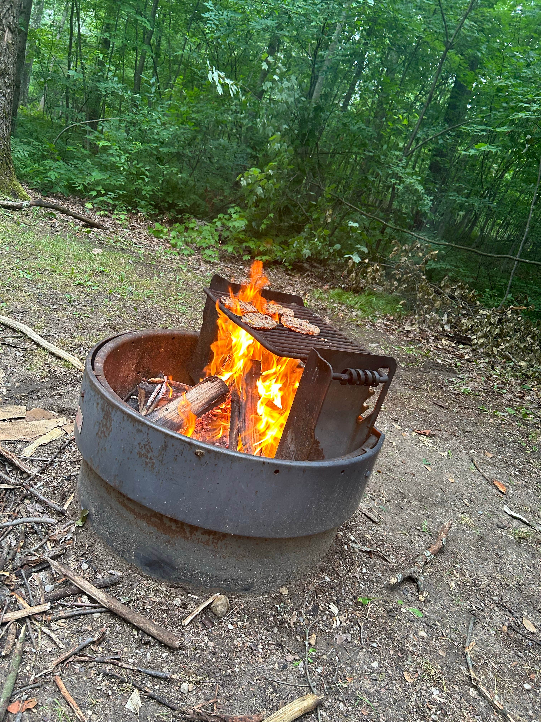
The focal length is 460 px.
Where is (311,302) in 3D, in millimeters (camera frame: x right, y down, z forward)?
(705, -991, 7832)

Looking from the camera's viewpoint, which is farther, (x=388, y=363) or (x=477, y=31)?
(x=477, y=31)

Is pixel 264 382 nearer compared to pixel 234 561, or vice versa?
pixel 234 561

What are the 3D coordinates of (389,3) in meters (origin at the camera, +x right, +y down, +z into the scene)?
(2.50, -7.48, 9.62)

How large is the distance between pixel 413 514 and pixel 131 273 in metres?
4.83

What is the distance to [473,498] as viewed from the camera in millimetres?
3951

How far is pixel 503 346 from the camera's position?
7.18 meters

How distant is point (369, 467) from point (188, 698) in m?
1.24

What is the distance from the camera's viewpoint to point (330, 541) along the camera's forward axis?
2.55 m

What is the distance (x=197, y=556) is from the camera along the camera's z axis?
6.88ft

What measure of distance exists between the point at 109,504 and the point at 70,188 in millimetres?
8181

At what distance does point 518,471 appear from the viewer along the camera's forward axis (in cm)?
459

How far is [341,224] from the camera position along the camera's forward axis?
8875 millimetres

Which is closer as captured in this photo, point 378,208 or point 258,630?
point 258,630

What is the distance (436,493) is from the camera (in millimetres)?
3881

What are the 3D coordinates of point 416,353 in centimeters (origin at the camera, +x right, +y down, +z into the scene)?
(220, -11, 693)

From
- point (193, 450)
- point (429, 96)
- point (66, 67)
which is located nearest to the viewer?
point (193, 450)

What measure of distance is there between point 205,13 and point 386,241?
21.5 feet

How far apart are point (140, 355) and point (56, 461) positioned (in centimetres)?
81

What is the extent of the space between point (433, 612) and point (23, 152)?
9.89m

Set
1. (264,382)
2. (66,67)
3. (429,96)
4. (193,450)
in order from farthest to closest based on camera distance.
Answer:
(66,67) → (429,96) → (264,382) → (193,450)

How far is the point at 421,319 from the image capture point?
7848 mm

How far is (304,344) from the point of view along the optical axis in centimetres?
228
